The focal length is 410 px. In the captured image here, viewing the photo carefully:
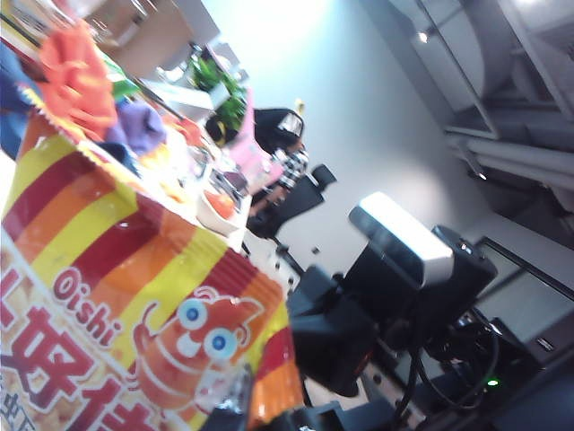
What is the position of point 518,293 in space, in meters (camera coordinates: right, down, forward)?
(2.256, 0.770, 4.123)

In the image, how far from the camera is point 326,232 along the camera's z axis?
539.9 cm

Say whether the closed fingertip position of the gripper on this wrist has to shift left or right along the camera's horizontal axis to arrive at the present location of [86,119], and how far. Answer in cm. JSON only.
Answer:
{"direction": "left", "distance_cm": 36.0}

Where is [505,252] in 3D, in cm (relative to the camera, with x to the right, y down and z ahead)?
(240.9, 41.3, 468.1)

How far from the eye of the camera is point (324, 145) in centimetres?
499.1

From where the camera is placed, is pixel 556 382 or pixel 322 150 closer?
pixel 556 382

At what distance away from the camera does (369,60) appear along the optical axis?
4793 millimetres

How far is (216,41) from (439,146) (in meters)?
3.848

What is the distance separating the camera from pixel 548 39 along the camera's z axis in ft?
9.492

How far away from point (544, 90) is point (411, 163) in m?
1.836

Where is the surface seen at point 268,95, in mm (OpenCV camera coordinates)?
(-304, -1406, 4734)

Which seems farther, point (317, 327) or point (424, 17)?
point (424, 17)

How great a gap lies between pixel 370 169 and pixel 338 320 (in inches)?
198.46

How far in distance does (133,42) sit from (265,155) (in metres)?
0.535

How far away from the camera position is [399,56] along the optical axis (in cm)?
483.5

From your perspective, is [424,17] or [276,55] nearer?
[424,17]

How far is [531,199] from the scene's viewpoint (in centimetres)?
490.4

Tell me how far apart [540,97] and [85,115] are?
406.8 centimetres

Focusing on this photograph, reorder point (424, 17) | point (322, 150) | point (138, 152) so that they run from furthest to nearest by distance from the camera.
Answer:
point (322, 150), point (424, 17), point (138, 152)

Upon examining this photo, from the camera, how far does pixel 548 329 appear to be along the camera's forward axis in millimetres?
3483

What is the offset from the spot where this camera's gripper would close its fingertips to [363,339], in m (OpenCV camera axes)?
(0.055, 0.043, 0.174)

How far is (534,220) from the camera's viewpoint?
4.705 m

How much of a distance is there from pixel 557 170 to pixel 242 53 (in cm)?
332.3

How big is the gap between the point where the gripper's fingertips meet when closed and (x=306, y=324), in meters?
0.167

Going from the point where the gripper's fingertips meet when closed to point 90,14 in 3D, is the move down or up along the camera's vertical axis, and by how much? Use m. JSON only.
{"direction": "up", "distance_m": 0.419}

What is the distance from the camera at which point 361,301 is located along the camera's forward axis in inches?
11.50

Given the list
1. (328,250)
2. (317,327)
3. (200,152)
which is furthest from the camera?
(328,250)
